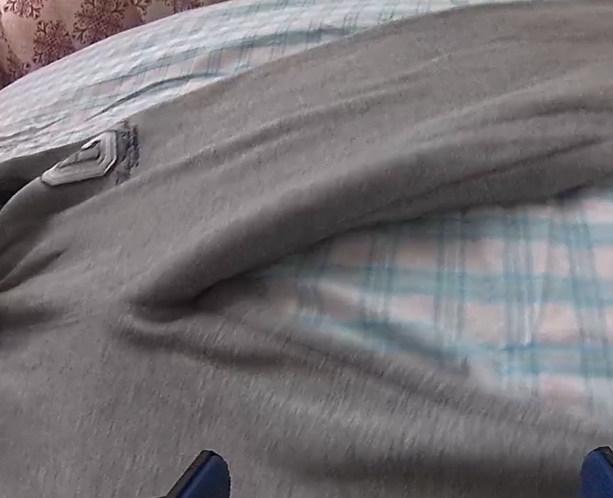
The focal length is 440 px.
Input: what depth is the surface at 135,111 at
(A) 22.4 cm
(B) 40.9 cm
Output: (B) 40.9 cm
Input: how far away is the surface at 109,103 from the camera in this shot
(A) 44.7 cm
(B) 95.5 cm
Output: (A) 44.7 cm
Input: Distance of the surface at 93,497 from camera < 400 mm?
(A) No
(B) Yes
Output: (B) Yes
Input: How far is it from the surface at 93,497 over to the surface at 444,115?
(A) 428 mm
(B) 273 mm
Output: (B) 273 mm
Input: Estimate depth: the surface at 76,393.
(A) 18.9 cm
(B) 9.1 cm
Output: (A) 18.9 cm
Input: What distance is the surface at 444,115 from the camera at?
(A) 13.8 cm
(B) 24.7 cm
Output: (B) 24.7 cm
